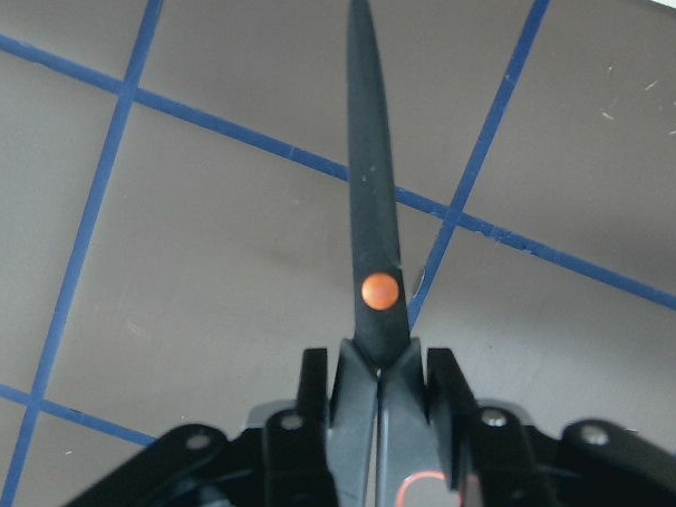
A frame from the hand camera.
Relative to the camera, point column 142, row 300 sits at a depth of 36.9cm.
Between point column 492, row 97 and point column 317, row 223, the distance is 14.4cm.
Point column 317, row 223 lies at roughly 35.9cm from the camera.
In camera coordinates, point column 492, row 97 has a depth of 34.5cm.
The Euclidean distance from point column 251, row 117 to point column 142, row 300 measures 14.9cm.
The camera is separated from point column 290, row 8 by 33.5cm.
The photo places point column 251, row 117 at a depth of 34.7cm.
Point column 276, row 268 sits 36.5cm from the camera.
